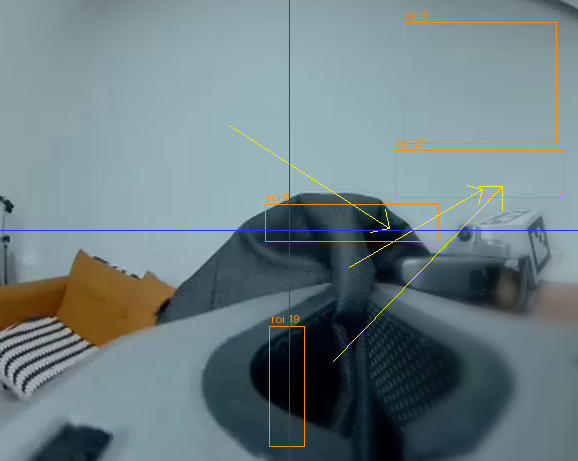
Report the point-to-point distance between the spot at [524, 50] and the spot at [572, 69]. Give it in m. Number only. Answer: 0.36
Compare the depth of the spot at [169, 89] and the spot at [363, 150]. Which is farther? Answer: spot at [169, 89]
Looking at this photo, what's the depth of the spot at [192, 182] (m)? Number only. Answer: 1.11
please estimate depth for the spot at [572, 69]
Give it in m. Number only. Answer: 0.63
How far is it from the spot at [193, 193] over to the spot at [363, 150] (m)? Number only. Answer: 0.76
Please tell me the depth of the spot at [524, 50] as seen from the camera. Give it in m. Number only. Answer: 0.69
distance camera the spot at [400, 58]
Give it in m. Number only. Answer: 0.86
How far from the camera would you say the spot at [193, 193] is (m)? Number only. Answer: 1.11
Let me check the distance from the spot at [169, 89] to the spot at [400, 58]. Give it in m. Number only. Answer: 1.13
